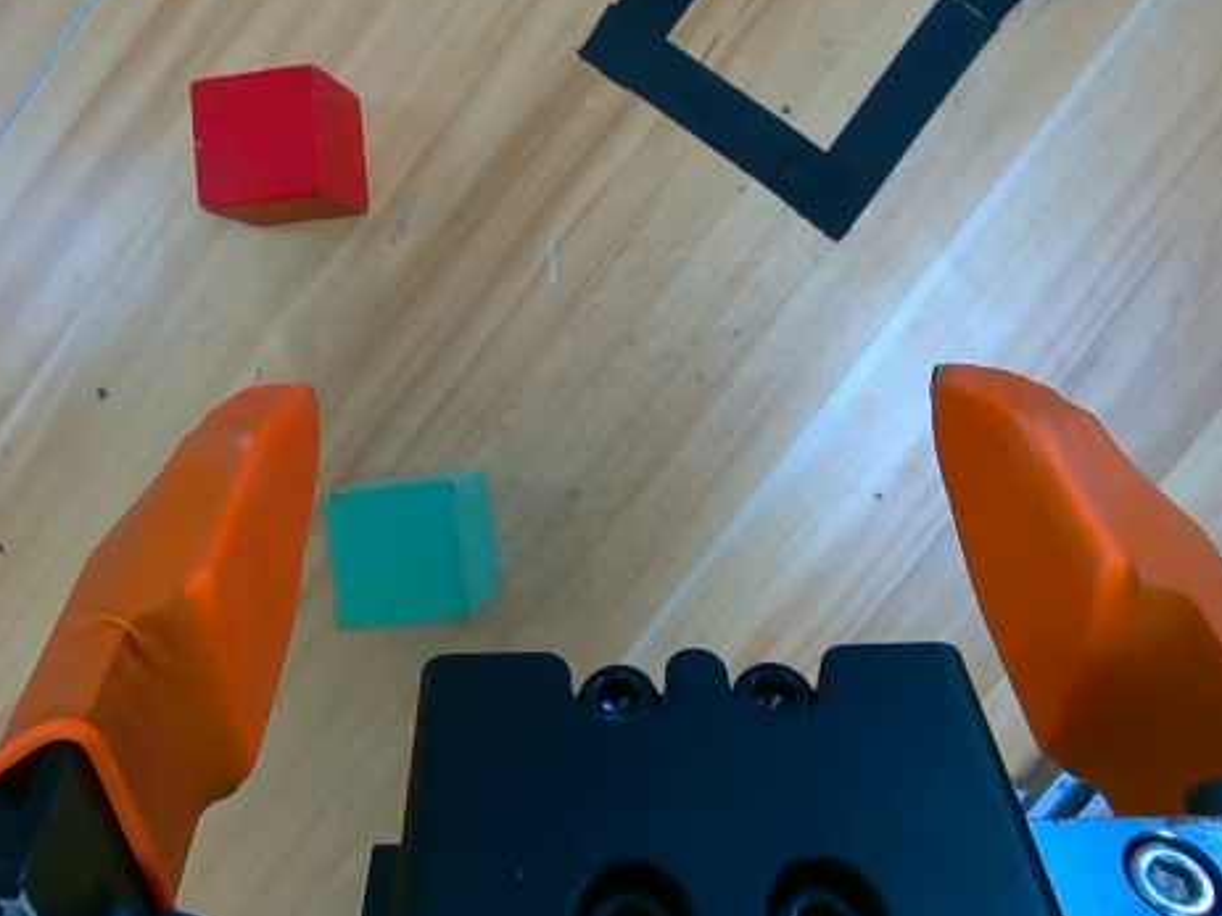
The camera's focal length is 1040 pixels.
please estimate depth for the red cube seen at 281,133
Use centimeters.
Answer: 30.8 centimeters
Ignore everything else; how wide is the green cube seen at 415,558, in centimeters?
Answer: 5.0 centimeters
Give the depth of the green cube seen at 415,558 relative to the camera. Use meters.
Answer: 0.297 meters
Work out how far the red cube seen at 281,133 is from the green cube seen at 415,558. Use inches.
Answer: 5.2 inches
